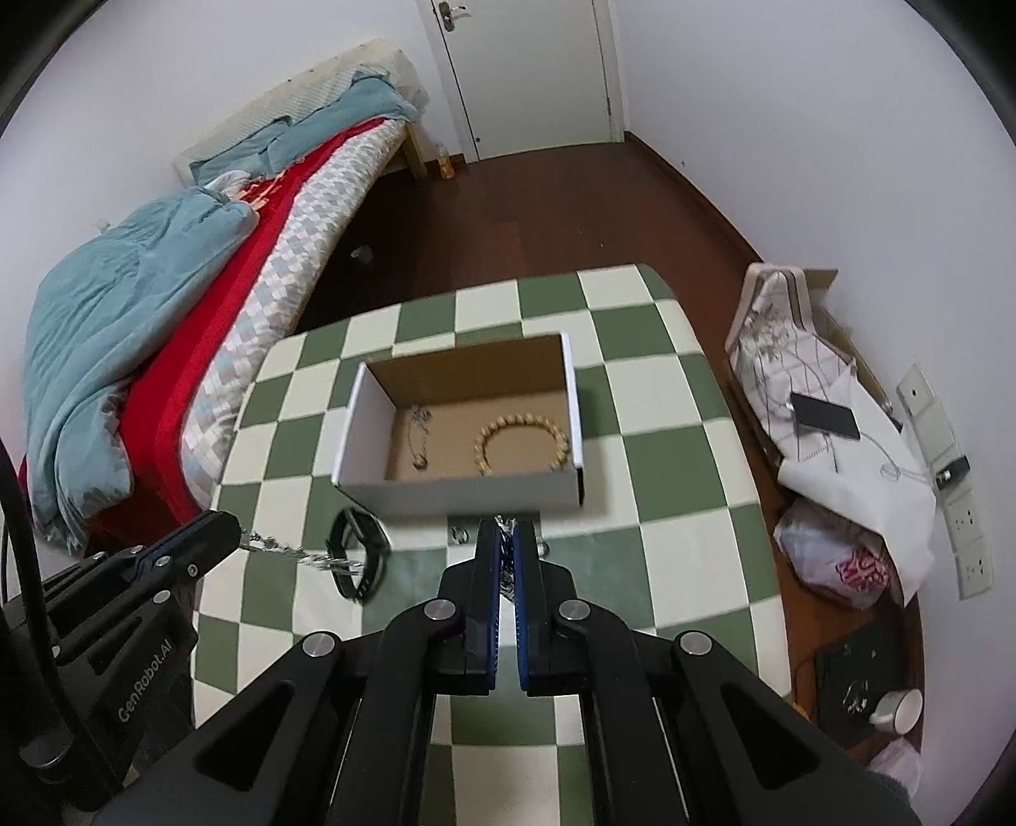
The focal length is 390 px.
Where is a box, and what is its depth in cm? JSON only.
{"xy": [474, 385], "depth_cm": 36.2}
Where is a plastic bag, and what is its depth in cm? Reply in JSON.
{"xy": [820, 563], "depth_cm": 49.4}
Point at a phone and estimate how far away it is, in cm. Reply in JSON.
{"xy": [816, 414], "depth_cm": 53.0}
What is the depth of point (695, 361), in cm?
35.4
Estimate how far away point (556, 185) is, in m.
1.534
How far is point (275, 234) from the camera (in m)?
0.711
